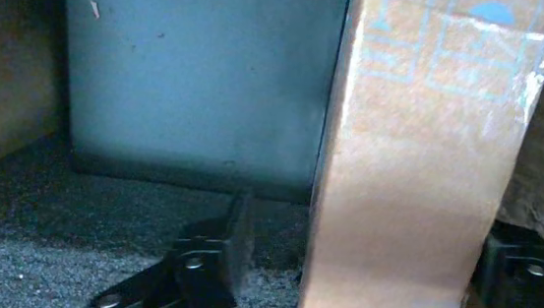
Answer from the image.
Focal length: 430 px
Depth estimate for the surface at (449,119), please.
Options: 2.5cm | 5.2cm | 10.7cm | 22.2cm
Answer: 10.7cm
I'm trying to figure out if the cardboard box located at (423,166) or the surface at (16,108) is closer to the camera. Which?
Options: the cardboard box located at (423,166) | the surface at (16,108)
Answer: the cardboard box located at (423,166)
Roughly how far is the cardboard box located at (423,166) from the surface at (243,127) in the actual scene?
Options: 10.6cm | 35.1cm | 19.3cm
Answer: 19.3cm
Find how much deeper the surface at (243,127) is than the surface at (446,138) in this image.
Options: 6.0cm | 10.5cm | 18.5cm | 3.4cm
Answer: 18.5cm
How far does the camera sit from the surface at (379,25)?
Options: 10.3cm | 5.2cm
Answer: 10.3cm
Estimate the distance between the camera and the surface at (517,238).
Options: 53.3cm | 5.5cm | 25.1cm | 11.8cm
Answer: 11.8cm
